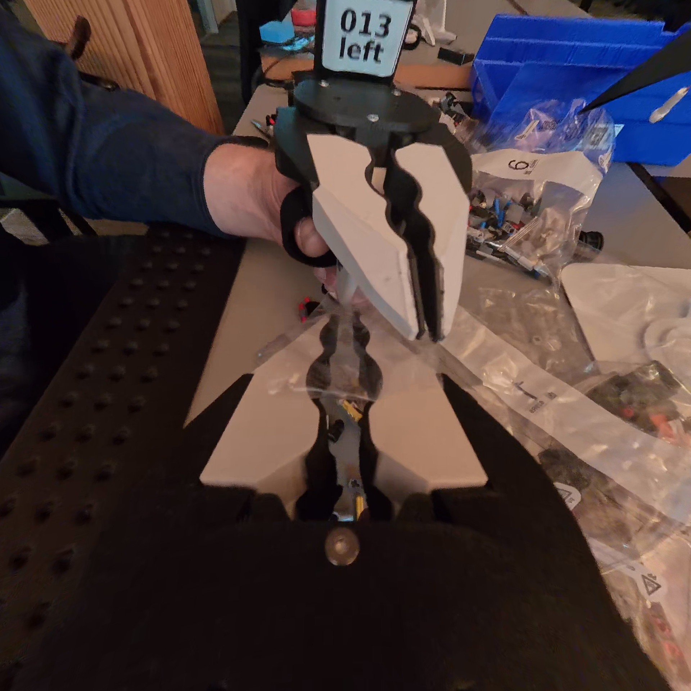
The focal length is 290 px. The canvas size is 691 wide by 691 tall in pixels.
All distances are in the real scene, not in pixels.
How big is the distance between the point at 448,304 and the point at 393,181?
71 millimetres

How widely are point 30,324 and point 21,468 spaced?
0.510ft

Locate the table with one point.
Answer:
(628, 224)

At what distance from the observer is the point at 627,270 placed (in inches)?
11.64

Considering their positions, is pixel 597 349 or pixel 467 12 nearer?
pixel 597 349

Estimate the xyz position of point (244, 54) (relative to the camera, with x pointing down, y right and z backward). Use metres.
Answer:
(-0.956, -0.331, -0.952)

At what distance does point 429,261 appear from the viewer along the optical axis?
0.09 metres

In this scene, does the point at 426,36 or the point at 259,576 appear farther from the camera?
the point at 426,36

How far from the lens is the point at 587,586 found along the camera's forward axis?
48mm

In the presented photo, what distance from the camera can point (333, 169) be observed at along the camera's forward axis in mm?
112

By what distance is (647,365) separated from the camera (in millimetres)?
219

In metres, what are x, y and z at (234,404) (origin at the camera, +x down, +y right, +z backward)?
(0.017, -0.032, -0.083)

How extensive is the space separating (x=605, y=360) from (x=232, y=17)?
16.915ft

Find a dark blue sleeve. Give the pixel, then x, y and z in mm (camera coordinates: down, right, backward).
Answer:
[112,157], at (-170, -210, -262)

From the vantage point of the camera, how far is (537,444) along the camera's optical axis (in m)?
0.19

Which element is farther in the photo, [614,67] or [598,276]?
[614,67]

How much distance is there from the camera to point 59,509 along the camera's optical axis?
0.542 ft

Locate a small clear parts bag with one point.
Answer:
[336,389]

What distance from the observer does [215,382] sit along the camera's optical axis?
0.756 ft

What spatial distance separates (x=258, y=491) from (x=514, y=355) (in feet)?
0.75
